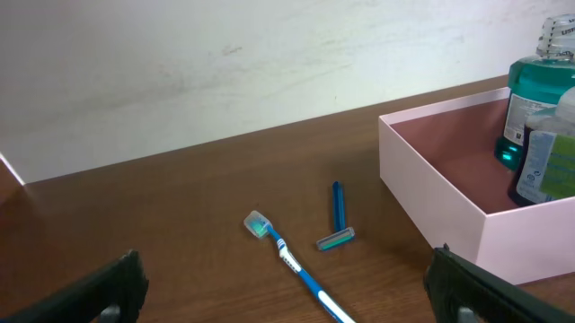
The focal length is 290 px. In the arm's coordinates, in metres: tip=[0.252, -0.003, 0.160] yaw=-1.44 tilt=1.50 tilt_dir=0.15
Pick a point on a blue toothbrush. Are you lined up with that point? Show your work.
Blue toothbrush: at (258, 224)
Spot straight below the gripper: below the picture
Error right in the picture ≈ -0.068 m
Error up in the picture ≈ 0.202 m
Picture right, in the arm's axes = (cos(yaw), sin(yaw)) = (cos(-1.44), sin(-1.44)) = (0.130, -0.991)
Picture up, in the arm's axes = (-sin(yaw), cos(yaw)) = (0.991, 0.130)
Move = error right × picture right + error up × picture up = -0.068 × (0.130, -0.991) + 0.202 × (0.991, 0.130) = (0.191, 0.094) m
New position = tip + move = (0.252, -0.003) + (0.191, 0.094) = (0.443, 0.091) m
Length of the move = √(0.191² + 0.094²) = 0.213 m
Lined up (within 0.02 m)? 0.213 ≥ 0.02, so no
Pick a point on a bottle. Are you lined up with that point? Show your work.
Bottle: at (542, 73)
Spot straight below the gripper: below the picture
Error right in the picture ≈ 0.253 m
Error up in the picture ≈ 0.234 m
Picture right, in the arm's axes = (cos(yaw), sin(yaw)) = (cos(-1.44), sin(-1.44)) = (0.130, -0.991)
Picture up, in the arm's axes = (-sin(yaw), cos(yaw)) = (0.991, 0.130)
Move = error right × picture right + error up × picture up = 0.253 × (0.130, -0.991) + 0.234 × (0.991, 0.130) = (0.265, -0.220) m
New position = tip + move = (0.252, -0.003) + (0.265, -0.220) = (0.517, -0.223) m
Length of the move = √(0.265² + (-0.220)²) = 0.344 m
Lined up (within 0.02 m)? 0.344 ≥ 0.02, so no
